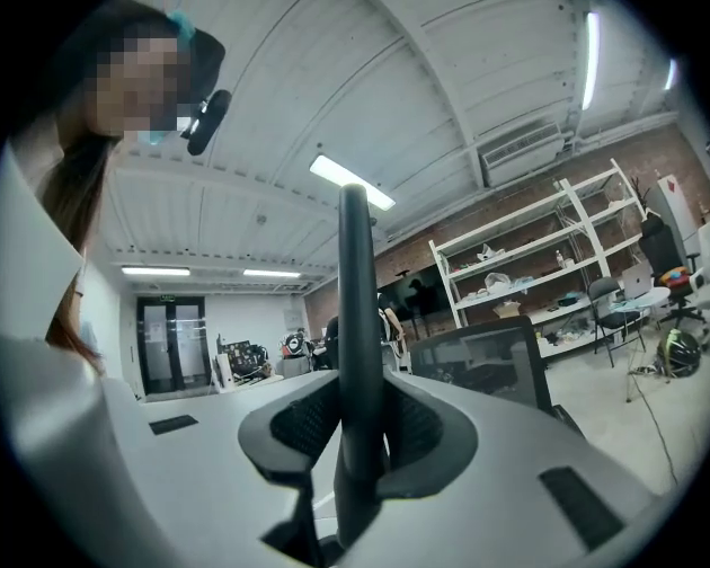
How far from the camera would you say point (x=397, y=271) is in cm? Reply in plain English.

Seen from the camera, point (x=397, y=271) lies at a depth of 350 centimeters.

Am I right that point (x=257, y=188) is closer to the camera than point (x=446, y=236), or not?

Yes.

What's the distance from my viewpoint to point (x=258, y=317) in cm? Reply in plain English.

Measured from the camera, point (x=258, y=317) is 464 centimeters away.

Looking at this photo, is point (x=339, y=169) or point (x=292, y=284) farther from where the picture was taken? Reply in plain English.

Given point (x=339, y=169) and point (x=292, y=284), the farther one from the lens is point (x=292, y=284).

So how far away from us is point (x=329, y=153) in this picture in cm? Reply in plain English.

From the viewpoint of this photo, point (x=329, y=153) is 168 centimeters away.

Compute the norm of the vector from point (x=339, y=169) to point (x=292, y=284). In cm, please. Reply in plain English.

The real-world distance between point (x=339, y=169) and point (x=292, y=284) is approximately 407 centimeters.

